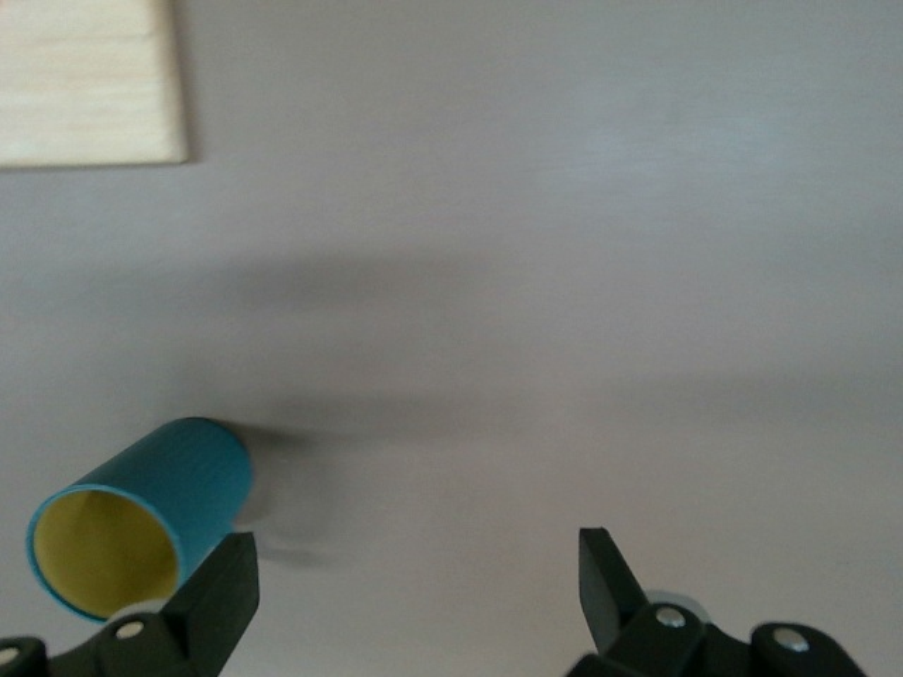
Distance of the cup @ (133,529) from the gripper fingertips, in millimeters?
240 mm

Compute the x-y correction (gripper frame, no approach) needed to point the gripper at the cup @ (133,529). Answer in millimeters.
left: 176 mm, down: 68 mm

